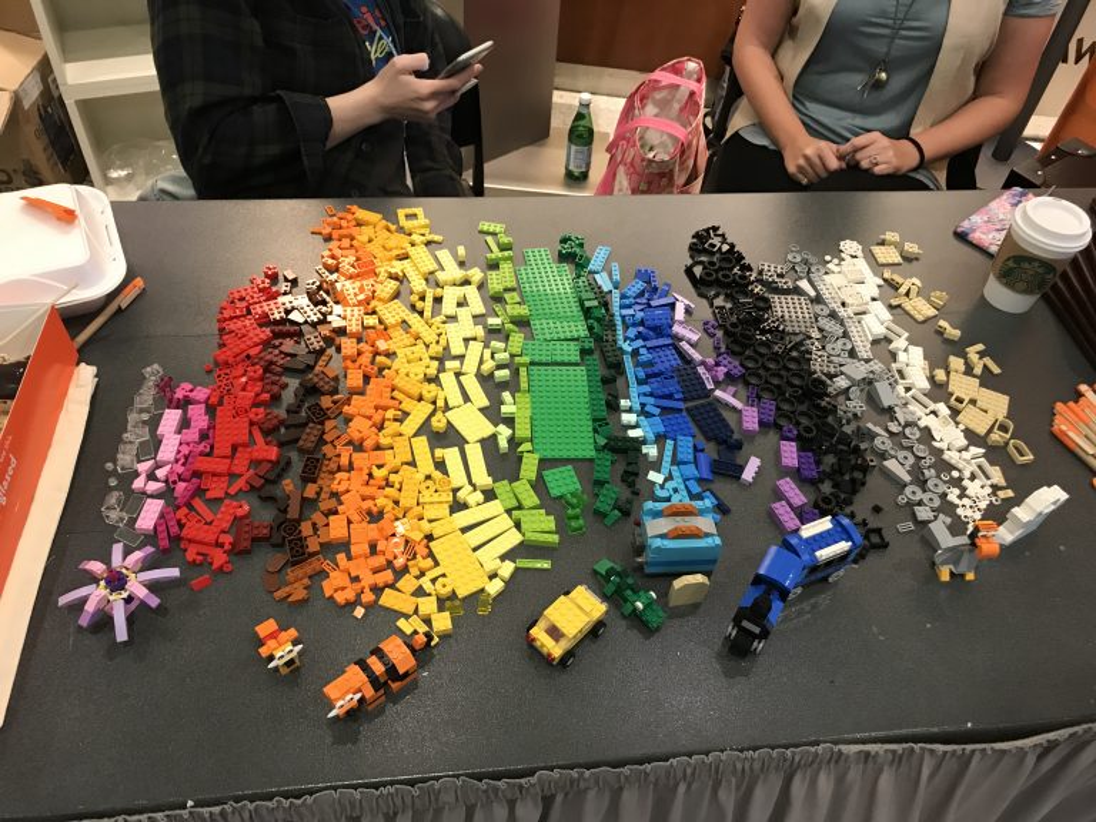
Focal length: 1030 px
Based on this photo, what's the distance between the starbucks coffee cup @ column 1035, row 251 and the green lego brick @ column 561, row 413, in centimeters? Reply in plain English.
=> Straight-line distance, the starbucks coffee cup @ column 1035, row 251 to the green lego brick @ column 561, row 413: 60 cm.
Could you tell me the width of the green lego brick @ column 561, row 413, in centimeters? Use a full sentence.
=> To fit around the green lego brick @ column 561, row 413, the fingers should spread 6 cm.
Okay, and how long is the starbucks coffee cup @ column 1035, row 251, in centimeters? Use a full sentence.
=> Measured end to end, the starbucks coffee cup @ column 1035, row 251 is approximately 15 cm.
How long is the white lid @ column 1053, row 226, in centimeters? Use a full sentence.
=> The overall length of the white lid @ column 1053, row 226 works out to 9 cm.
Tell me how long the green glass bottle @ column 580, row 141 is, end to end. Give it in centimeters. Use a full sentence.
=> The overall length of the green glass bottle @ column 580, row 141 works out to 18 cm.
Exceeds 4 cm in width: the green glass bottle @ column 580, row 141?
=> Yes
